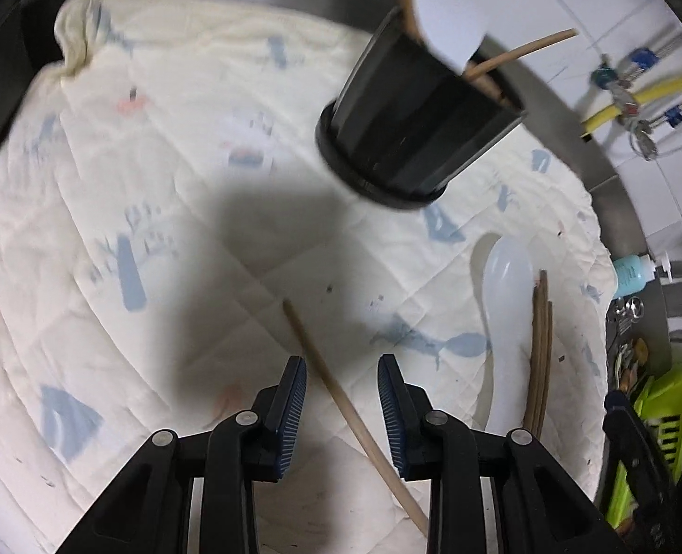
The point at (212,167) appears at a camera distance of 6 inches.
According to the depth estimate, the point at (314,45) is 8 inches from the camera.
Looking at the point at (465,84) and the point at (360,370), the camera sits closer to the point at (465,84).
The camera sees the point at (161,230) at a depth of 5 inches.
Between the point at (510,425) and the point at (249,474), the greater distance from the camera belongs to the point at (510,425).
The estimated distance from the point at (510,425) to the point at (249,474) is 8 inches.
